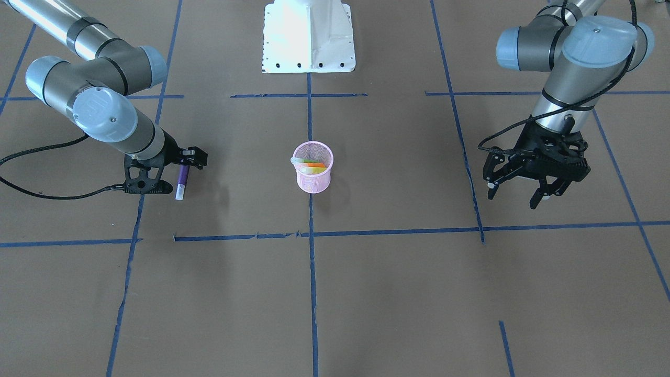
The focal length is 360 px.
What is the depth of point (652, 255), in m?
0.85
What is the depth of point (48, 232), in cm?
81.3
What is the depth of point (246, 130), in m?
0.94
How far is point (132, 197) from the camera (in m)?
0.85
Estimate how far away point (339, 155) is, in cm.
92.3
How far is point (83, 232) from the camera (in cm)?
81.2
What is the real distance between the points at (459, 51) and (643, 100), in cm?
53.8
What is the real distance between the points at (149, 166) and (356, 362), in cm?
55.6
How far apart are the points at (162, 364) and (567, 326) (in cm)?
84.3
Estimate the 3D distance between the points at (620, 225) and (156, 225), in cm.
110.2
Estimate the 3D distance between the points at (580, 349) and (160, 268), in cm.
90.7
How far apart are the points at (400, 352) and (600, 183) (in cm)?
67.0
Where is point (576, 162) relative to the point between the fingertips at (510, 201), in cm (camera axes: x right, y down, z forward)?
0.7, -6.0, -18.0
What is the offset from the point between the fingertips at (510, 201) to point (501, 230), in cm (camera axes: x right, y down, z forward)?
5.9, 7.4, 16.5
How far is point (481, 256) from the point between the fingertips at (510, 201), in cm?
19.3
